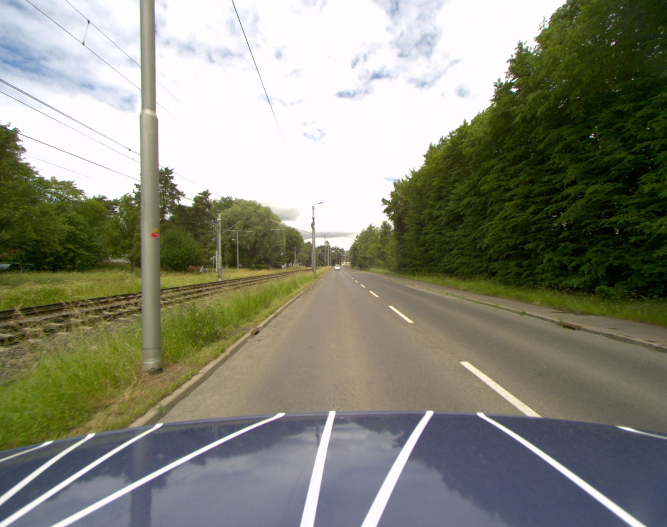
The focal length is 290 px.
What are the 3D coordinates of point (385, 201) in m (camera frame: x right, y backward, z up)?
(6.51, -36.55, 7.72)

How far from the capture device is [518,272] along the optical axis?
14.5 meters

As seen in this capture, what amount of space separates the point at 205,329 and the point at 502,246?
15.8 m

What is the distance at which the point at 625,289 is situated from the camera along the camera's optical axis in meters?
9.98

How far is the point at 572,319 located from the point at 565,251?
5065 millimetres

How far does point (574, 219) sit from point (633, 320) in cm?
441

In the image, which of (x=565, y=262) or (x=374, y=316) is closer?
(x=374, y=316)

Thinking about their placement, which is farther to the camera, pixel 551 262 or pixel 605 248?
pixel 551 262

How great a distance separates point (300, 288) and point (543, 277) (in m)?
13.9

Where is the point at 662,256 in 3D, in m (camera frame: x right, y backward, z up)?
(8.94, -7.85, 0.17)

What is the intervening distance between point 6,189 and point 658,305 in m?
31.0

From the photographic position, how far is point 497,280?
15.6m

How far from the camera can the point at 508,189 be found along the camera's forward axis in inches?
572

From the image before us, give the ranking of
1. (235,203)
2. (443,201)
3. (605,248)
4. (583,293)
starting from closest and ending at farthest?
(605,248), (583,293), (443,201), (235,203)

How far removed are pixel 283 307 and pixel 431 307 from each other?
220 inches

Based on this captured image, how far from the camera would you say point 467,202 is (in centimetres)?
1797

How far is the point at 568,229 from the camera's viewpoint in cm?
1263

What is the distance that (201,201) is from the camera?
46.2 metres

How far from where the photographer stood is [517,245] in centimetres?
1388

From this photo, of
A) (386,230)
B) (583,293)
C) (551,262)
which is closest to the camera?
(583,293)

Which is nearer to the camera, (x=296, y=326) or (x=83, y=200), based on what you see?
(x=296, y=326)

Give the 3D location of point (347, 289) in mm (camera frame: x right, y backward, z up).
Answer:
(974, -19531, -1753)

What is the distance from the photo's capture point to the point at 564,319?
338 inches
